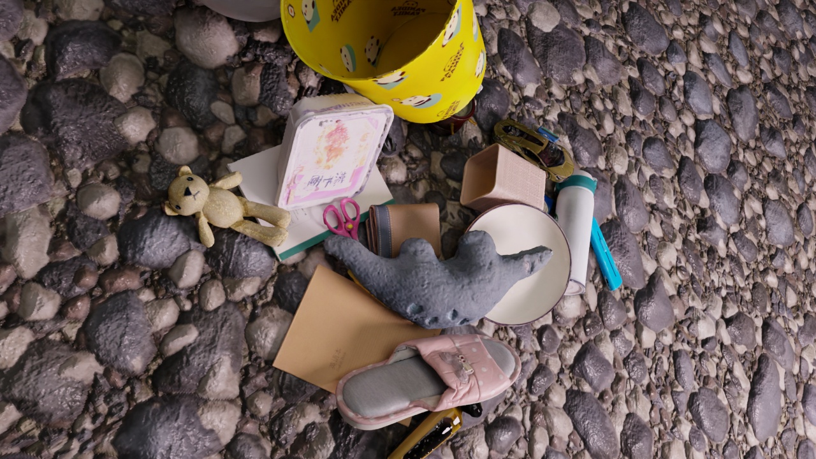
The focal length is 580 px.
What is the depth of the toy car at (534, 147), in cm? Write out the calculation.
Edge pixels: (498, 121), (573, 173)
True size parallel to the image plane ≈ 15.8 cm
Size in pixels = √((573 − 498)² + (173 − 121)²) = 91 px
Distance = focal length × true size ÷ size in pixels = 580 × 15.8 ÷ 91 = 100.7 cm
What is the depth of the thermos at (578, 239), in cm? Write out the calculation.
Edge pixels: (577, 169), (566, 295)
True size parallel to the image plane ≈ 22.1 cm
Size in pixels = √((577 − 566)² + (295 − 169)²) = 126 px
Distance = focal length × true size ÷ size in pixels = 580 × 22.1 ÷ 126 = 101.7 cm
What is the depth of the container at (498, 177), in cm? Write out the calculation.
Edge pixels: (462, 177), (546, 177)
True size parallel to the image plane ≈ 13.7 cm
Size in pixels = 546 − 462 = 84 px
Distance = focal length × true size ÷ size in pixels = 580 × 13.7 ÷ 84 = 94.6 cm
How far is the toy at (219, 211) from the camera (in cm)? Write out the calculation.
Edge pixels: (163, 203), (290, 219)
True size parallel to the image plane ≈ 16.0 cm
Size in pixels = √((290 − 163)² + (219 − 203)²) = 128 px
Distance = focal length × true size ÷ size in pixels = 580 × 16.0 ÷ 128 = 72.5 cm
